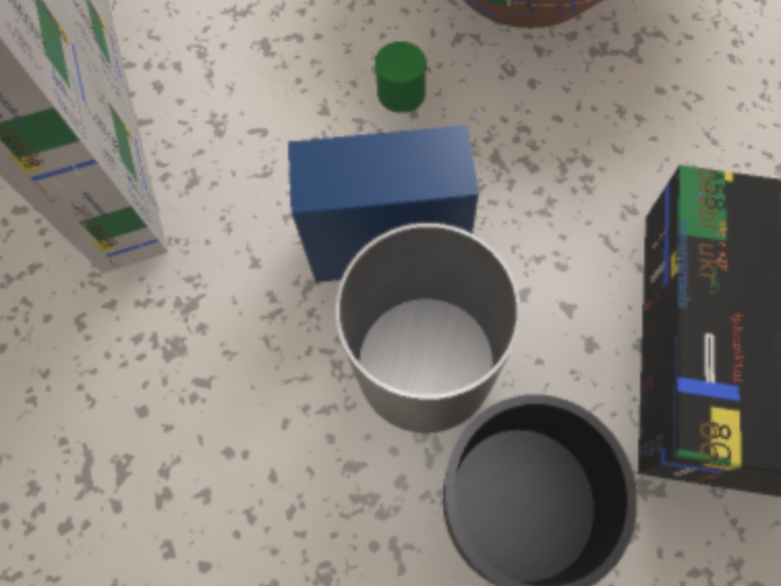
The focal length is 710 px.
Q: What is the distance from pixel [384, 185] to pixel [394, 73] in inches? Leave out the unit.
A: 3.9
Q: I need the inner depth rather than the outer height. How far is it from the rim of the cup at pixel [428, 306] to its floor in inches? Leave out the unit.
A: 2.9
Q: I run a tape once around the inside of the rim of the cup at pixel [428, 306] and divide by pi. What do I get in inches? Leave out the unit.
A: 2.4
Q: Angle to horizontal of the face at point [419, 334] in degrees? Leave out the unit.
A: 0
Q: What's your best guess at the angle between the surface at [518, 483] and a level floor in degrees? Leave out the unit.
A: 0
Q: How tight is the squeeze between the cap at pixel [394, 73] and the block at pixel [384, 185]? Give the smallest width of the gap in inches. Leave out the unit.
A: 2.3
